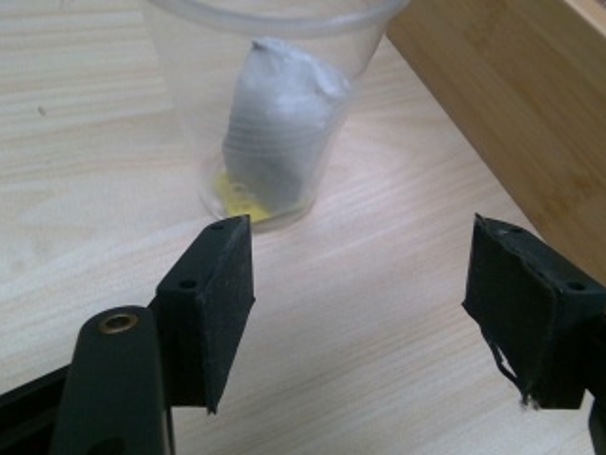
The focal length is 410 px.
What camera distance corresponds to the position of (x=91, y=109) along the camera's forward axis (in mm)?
187

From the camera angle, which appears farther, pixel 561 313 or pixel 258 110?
pixel 258 110

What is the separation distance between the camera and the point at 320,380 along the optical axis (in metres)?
0.136

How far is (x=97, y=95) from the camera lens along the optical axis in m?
0.191

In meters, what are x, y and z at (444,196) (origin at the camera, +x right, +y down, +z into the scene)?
(0.064, -0.014, 0.182)

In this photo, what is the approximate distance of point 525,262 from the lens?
0.077 m

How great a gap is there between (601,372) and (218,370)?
66 mm

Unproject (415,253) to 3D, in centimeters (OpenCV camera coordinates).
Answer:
(4.6, 1.0, 16.5)

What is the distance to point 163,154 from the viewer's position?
178 millimetres

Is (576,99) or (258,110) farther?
(576,99)

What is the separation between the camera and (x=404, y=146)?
0.641 ft

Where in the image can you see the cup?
(273, 105)

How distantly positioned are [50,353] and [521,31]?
0.674ft

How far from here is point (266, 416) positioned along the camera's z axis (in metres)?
0.129

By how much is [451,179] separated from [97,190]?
151 mm

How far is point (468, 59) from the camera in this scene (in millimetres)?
187

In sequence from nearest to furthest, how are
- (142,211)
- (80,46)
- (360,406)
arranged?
(360,406), (142,211), (80,46)

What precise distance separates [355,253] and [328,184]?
34 mm
